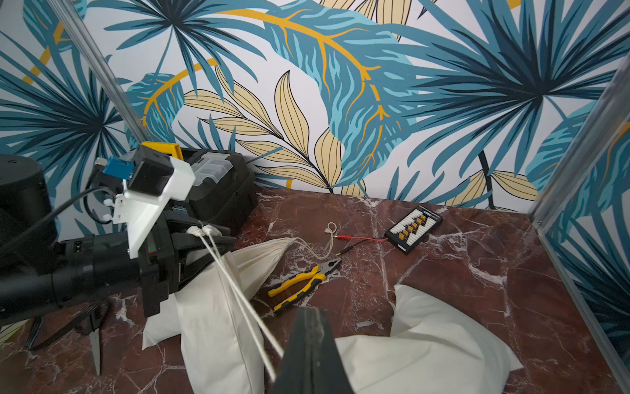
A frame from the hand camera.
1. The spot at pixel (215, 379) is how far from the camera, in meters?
approx. 0.295 m
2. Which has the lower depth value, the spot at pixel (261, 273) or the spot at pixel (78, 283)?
the spot at pixel (78, 283)
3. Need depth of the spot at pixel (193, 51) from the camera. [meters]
approx. 0.572 m
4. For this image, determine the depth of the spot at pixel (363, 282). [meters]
approx. 0.483 m
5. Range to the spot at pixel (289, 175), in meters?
approx. 0.728 m
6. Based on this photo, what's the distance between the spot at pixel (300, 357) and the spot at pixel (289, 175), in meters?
approx. 0.672 m
